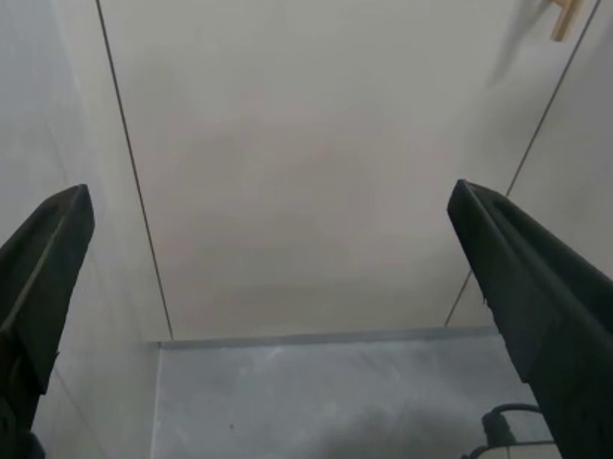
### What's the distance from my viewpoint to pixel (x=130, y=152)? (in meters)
About 0.446 m

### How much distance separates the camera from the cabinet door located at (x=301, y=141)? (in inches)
About 18.6 in

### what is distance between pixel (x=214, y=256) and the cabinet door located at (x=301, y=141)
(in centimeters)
About 17.7 cm

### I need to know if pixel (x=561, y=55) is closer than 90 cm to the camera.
Yes

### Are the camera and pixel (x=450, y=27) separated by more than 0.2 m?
Yes

